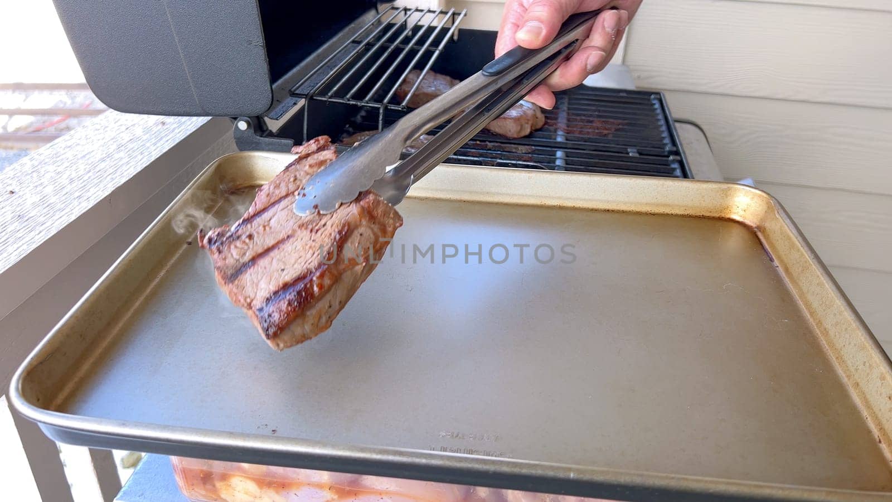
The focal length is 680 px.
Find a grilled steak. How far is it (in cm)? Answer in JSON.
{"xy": [299, 252], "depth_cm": 43.7}
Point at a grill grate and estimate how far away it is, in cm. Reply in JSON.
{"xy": [580, 136], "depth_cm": 74.4}
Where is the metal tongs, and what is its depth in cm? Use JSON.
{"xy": [463, 127], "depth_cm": 50.4}
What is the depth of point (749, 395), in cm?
42.2
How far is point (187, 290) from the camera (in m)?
0.491
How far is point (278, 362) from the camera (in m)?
0.440
